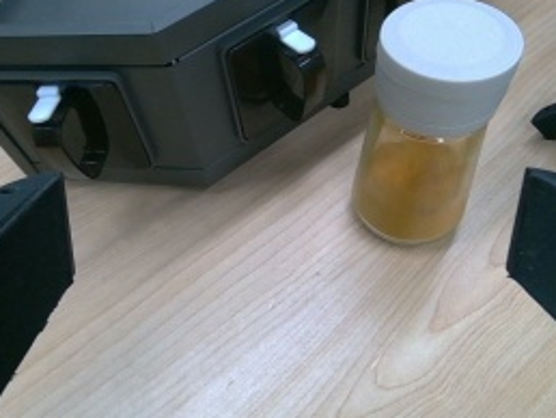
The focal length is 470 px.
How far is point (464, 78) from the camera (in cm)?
17.8
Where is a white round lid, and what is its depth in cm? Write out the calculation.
Location: (449, 39)
Edges: (381, 44), (507, 87)
Size in the image = sqrt((507 - 381)^2 + (87 - 44)^2) = 133 px
Real size ≈ 5.2 cm
Distance from the camera = focal length * real size / size in the image = 470 * 5.2 / 133 = 18.4 cm
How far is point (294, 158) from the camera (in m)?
0.329
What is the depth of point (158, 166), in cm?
28.8
